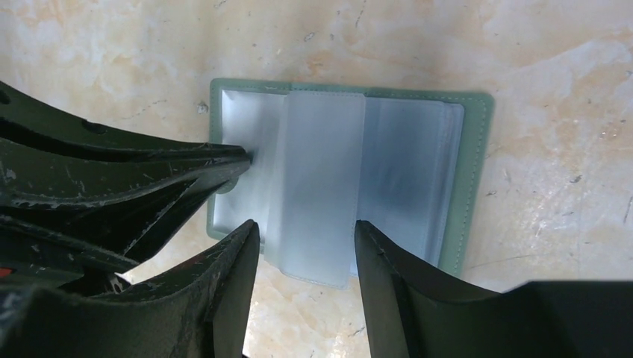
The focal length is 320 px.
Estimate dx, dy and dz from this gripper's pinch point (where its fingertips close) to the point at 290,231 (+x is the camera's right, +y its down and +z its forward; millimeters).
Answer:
(-11, 8, 32)

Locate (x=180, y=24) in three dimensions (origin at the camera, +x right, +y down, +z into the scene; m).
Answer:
(-0.087, -0.100, 0.205)

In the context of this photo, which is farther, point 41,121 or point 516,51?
point 516,51

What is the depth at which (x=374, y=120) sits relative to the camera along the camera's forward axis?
6.43 inches

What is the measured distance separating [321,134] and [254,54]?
2.72 inches

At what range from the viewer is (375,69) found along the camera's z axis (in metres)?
0.162

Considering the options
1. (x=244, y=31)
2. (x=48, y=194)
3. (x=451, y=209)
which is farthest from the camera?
(x=244, y=31)

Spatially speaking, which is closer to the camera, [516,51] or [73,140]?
[73,140]

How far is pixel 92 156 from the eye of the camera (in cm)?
12.0

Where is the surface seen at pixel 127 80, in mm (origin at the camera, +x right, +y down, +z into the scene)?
(-138, -73, 232)

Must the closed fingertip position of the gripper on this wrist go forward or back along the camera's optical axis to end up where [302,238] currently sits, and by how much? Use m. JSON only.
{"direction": "forward", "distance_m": 0.028}

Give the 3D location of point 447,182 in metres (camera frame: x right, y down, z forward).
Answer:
(0.064, 0.001, 0.158)

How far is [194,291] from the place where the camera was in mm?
71

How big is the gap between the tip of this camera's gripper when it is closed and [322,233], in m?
0.024

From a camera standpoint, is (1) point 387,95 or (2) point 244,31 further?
(2) point 244,31

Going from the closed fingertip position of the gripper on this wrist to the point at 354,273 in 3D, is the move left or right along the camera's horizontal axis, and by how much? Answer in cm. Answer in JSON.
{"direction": "right", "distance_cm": 2.5}

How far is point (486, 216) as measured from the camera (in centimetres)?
15.4

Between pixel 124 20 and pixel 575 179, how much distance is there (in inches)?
11.17

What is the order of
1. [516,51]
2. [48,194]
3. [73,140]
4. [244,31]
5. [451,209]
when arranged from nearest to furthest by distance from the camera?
[48,194]
[73,140]
[516,51]
[451,209]
[244,31]

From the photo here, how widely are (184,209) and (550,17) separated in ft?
0.628

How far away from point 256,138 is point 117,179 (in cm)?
8.9

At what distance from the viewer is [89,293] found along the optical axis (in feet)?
0.472

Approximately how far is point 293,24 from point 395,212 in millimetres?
115

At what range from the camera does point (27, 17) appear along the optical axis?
0.265 m

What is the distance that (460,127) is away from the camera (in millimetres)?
152

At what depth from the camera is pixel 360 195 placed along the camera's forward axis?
173 mm

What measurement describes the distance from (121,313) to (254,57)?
0.561ft
